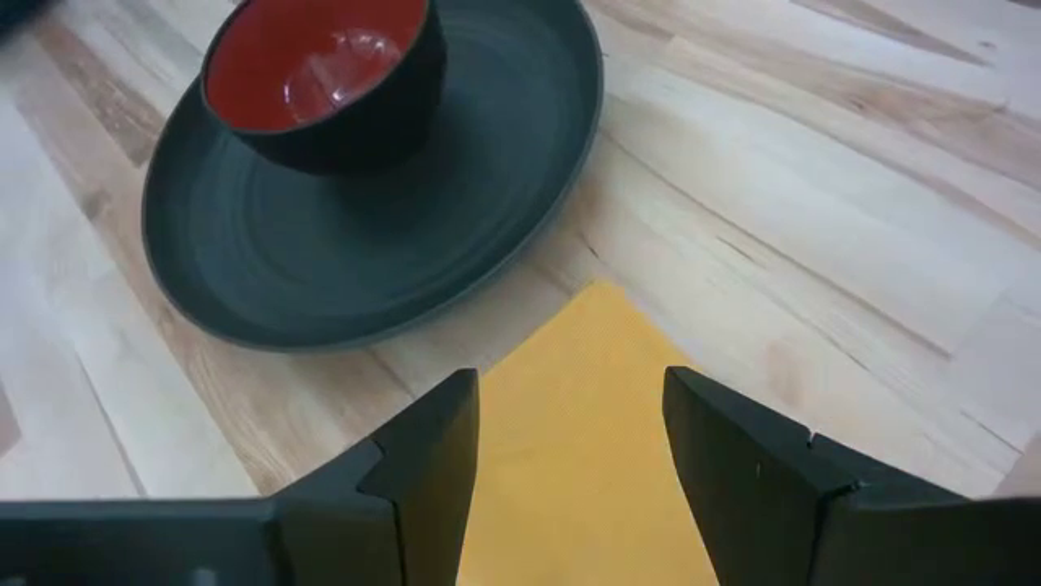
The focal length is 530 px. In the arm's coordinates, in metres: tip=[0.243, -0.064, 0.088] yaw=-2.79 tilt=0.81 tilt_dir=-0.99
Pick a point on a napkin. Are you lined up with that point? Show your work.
Napkin: pixel (568, 425)
Going straight down, the gripper lands at: (610, 450)
Gap right in the image: about -0.015 m
Gap up in the image: about 0.009 m
Image right, in the arm's axes = (cos(yaw), sin(yaw)) = (cos(-2.79), sin(-2.79)) = (-0.939, -0.344)
Image up, in the arm's axes = (-sin(yaw), cos(yaw)) = (0.344, -0.939)
Move = gap right * image right + gap up * image up = -0.015 * (-0.939, -0.344) + 0.009 * (0.344, -0.939) = (0.017, -0.003) m
Target = tip + move = (0.243, -0.064) + (0.017, -0.003) = (0.260, -0.067) m
Distance to move = sqrt(0.017^2 + (-0.003)^2) = 0.017 m
Lined up (within 0.02 m)? 0.017 < 0.02, so yes
